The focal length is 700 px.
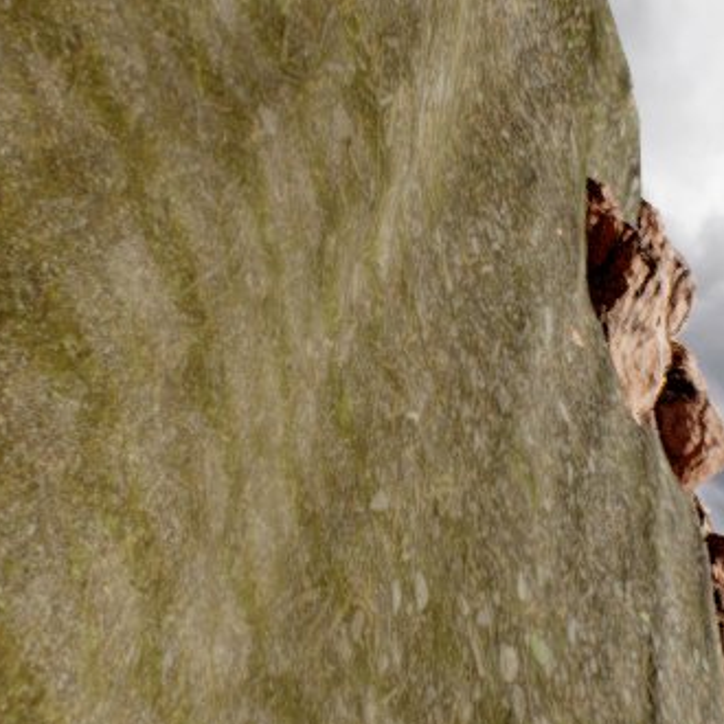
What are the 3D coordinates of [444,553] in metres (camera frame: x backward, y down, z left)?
(-23.85, 6.59, -2.90)

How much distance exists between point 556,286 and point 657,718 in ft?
74.6

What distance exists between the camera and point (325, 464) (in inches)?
759

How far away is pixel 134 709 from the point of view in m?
11.2

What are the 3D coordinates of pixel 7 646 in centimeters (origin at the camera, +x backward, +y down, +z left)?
(-886, 342, 421)

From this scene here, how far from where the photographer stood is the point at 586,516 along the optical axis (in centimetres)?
3538

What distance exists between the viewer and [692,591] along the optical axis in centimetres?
4440

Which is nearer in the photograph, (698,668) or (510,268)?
(510,268)

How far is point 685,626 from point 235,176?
40305 millimetres

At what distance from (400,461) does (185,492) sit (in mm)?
11032

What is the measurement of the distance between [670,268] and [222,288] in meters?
68.0

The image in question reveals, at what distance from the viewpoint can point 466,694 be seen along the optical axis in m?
22.5

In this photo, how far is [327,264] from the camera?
1892 cm

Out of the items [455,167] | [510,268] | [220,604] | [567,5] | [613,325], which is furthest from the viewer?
[567,5]

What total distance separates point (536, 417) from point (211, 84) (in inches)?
893

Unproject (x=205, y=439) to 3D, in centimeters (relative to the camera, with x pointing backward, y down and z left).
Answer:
(-1327, 144, 283)

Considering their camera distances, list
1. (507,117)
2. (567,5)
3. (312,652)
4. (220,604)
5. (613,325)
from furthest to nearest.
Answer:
(567,5)
(613,325)
(507,117)
(312,652)
(220,604)

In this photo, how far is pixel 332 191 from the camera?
18929 mm

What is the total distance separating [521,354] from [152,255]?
22760mm

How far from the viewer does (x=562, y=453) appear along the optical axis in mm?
35623

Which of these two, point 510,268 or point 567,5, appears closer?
point 510,268

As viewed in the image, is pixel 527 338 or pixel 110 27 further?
pixel 527 338

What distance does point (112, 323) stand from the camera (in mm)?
11386
